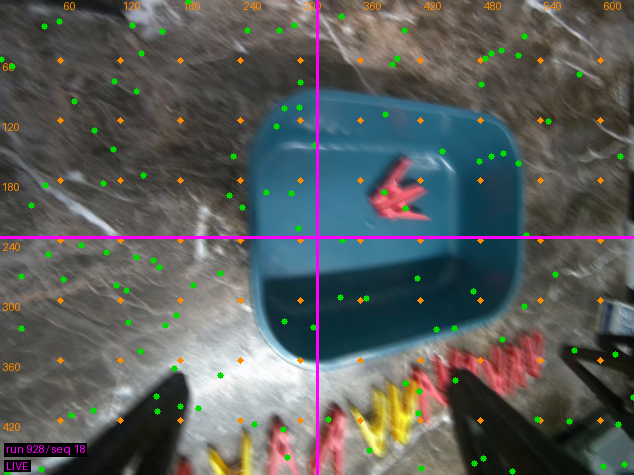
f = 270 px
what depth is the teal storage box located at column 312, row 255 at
232 millimetres
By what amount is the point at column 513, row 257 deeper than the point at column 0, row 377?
87 millimetres
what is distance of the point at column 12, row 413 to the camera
164 millimetres
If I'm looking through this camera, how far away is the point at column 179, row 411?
91 millimetres
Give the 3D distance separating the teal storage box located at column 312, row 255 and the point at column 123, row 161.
151 millimetres
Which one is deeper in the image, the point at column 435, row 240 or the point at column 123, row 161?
The point at column 435, row 240
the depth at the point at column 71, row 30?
162 millimetres
